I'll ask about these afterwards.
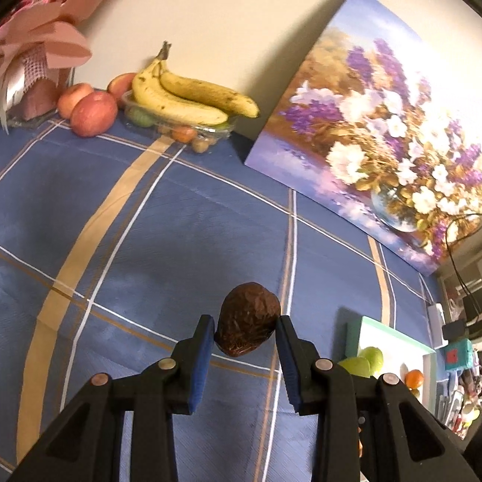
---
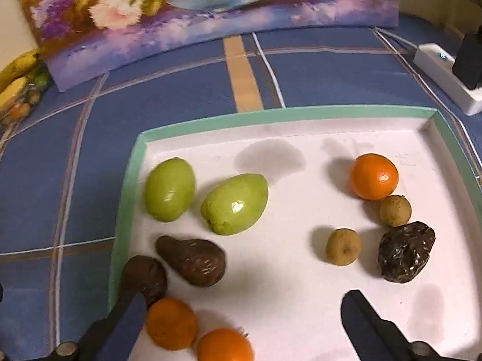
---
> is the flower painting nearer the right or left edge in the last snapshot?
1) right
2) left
2
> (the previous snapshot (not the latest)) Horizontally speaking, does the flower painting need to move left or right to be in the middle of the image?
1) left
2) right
1
